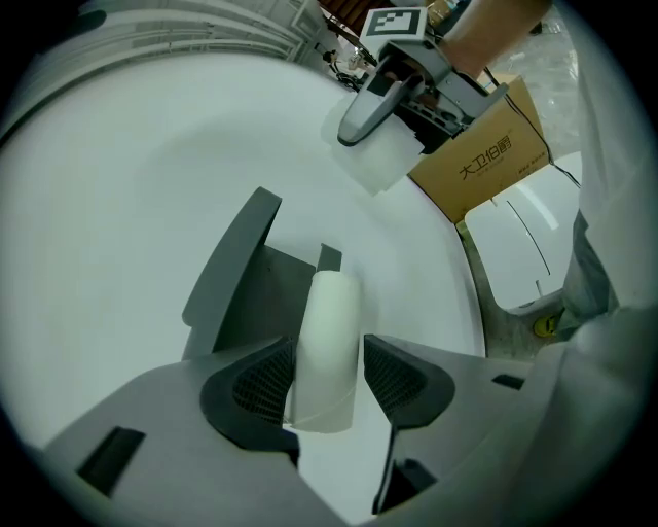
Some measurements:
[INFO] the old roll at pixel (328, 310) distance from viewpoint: 9.6 cm
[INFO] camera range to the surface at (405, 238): 41.4 cm
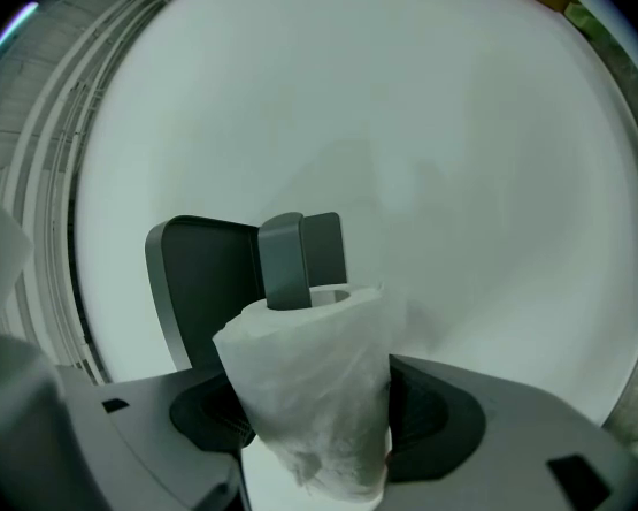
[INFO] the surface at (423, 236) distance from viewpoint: 14.0 cm
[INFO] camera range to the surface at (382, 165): 14.4 cm
